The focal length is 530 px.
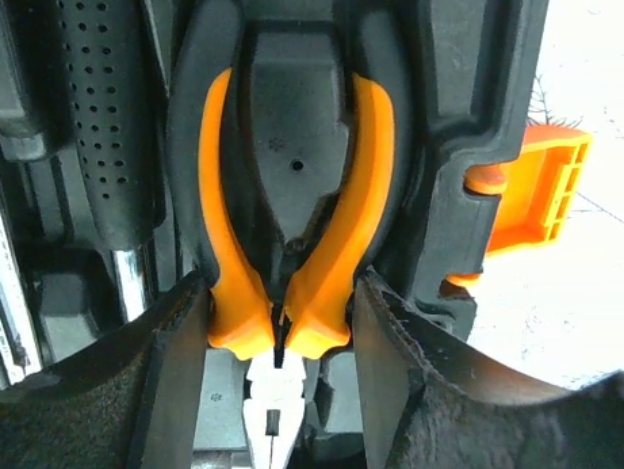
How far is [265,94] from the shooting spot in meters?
0.12

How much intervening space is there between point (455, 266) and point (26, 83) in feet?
0.36

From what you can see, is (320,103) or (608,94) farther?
(608,94)

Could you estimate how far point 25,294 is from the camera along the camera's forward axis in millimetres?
143

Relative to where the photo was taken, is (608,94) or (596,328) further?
(596,328)

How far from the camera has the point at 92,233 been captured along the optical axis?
6.03 inches

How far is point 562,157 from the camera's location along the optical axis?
0.496ft

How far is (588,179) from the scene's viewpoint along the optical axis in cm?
16.7

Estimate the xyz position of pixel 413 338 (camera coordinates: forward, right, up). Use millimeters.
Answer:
(96, 18, -18)

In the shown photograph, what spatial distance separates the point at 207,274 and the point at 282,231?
0.02m

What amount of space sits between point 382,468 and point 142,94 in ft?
0.32

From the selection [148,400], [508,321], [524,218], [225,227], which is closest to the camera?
[148,400]

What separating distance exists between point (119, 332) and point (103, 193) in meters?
0.05

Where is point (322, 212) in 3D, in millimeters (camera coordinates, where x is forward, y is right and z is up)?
(146, 3, 6)

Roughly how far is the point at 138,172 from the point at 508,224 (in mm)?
111

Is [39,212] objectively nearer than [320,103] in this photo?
No

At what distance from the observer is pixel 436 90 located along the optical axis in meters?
0.12

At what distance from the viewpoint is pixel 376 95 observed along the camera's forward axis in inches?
4.86

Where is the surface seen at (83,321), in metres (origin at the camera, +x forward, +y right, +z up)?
(0.148, -0.065, -0.025)

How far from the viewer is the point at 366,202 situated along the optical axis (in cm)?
13.6

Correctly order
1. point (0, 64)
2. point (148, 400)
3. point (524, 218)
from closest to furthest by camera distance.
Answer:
point (148, 400)
point (0, 64)
point (524, 218)

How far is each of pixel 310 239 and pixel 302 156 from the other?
0.03 meters

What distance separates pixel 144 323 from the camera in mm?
102
